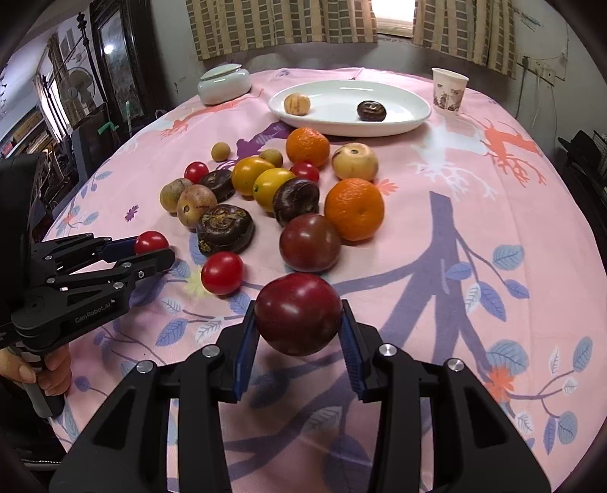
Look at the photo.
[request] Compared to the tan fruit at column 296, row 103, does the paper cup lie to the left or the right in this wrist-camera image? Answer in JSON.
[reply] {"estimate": "right"}
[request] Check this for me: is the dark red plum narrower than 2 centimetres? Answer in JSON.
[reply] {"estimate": false}
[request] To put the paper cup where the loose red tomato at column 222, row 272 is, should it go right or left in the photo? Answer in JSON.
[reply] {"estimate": "left"}
